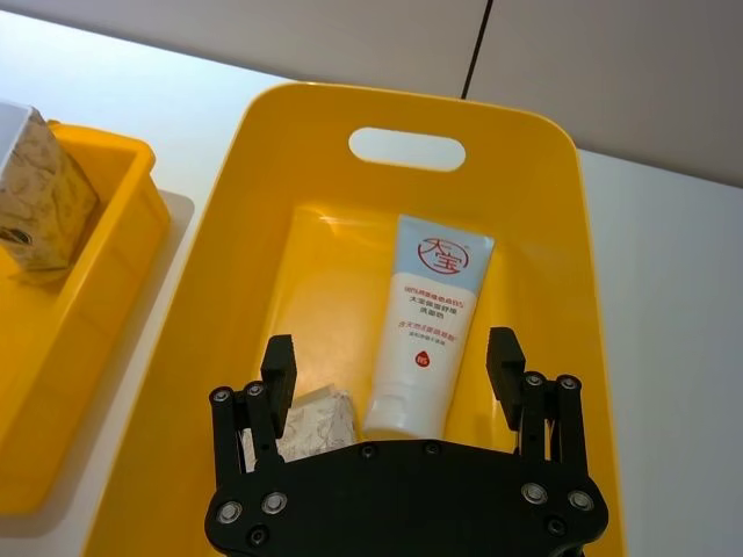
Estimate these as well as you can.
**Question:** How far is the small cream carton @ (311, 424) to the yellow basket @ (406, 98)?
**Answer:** 20.8 cm.

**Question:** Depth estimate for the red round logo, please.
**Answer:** 34.8 cm.

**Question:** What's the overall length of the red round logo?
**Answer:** 3.9 cm.

